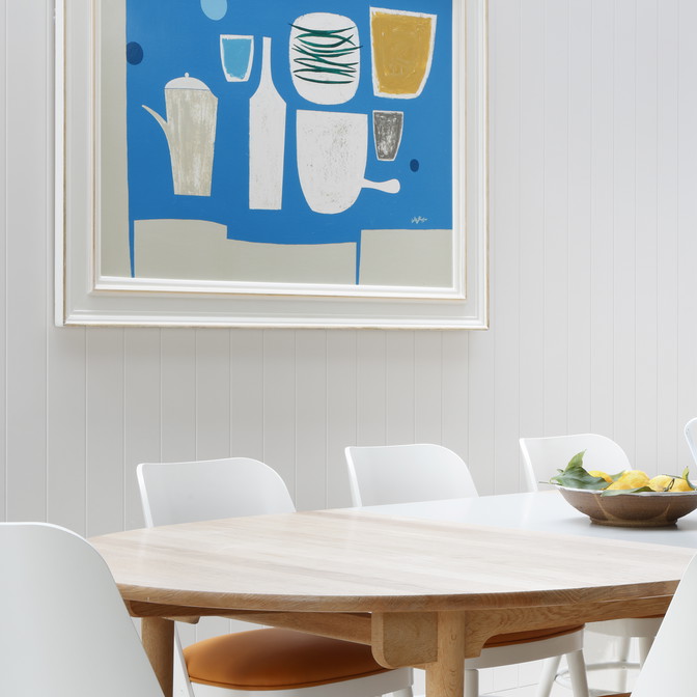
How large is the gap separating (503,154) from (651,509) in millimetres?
1766

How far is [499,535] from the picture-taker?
2.51 meters

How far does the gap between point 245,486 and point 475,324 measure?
1.21 m

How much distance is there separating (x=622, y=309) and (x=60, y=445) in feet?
6.40

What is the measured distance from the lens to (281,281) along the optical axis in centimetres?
364

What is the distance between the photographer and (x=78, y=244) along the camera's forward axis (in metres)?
3.29

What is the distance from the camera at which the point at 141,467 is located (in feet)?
9.26

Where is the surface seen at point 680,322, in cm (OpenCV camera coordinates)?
(111, -9, 459)

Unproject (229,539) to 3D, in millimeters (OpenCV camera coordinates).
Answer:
(-208, 336, 2467)

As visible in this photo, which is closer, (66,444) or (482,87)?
(66,444)

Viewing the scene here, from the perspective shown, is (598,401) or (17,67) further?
(598,401)

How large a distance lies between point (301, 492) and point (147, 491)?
3.15 ft

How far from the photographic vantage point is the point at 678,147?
4592 millimetres

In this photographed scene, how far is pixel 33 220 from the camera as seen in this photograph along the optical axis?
3.27 m

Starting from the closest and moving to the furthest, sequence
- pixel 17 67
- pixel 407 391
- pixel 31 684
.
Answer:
pixel 31 684 < pixel 17 67 < pixel 407 391

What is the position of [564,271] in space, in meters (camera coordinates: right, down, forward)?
(0.67, -0.24, 4.28)

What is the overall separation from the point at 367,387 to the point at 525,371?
1.95 ft

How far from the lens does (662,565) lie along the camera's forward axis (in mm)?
2140

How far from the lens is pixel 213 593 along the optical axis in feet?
6.22

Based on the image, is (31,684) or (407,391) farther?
(407,391)

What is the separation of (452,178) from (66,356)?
1263 millimetres

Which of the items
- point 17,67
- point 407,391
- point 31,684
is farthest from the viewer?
point 407,391

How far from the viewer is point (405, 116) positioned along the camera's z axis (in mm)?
3858
